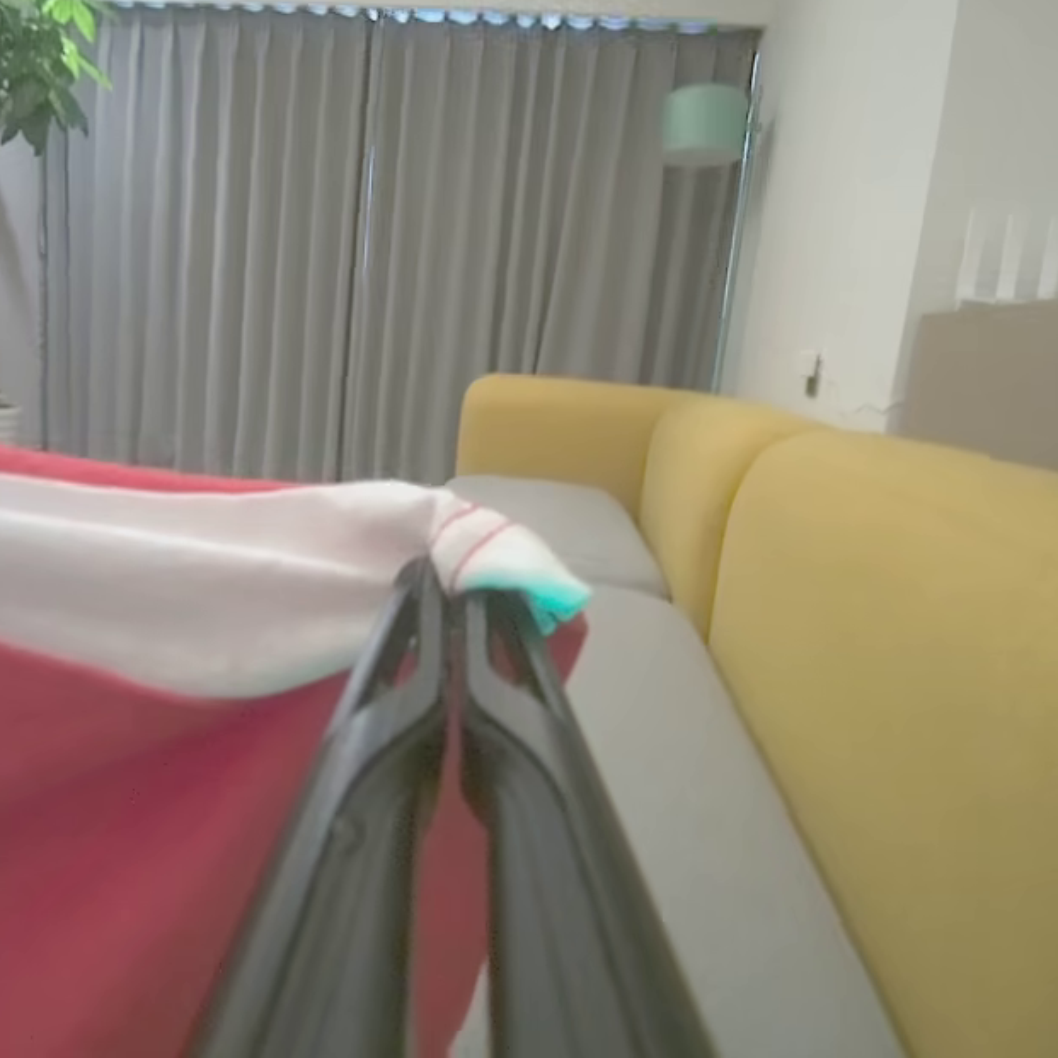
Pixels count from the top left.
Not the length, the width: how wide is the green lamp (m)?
0.28 meters
